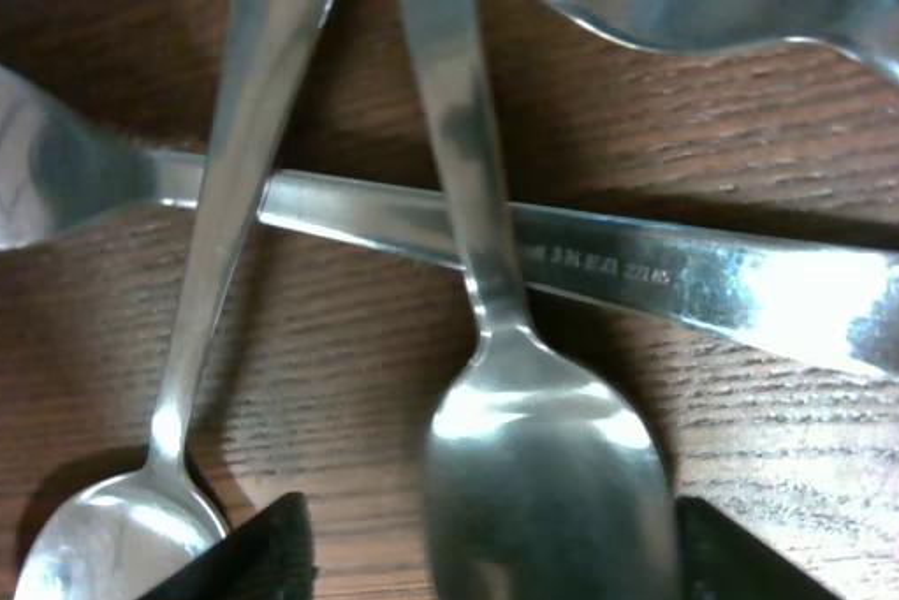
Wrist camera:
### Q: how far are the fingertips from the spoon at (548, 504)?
12 mm

